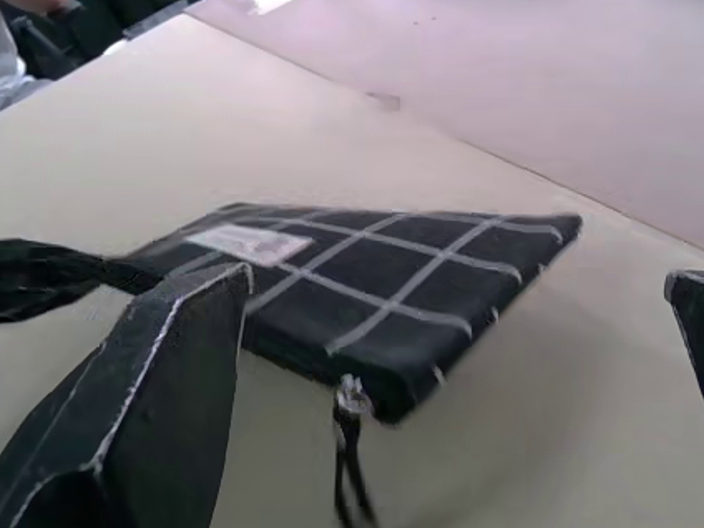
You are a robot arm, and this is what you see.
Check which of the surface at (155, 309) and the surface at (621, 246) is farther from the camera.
the surface at (621, 246)
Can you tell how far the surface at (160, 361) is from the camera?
~7.1 centimetres
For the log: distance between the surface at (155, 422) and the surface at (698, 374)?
~7.3 centimetres
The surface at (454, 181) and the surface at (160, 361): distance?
~25.5 centimetres
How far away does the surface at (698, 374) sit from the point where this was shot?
~9.1 centimetres
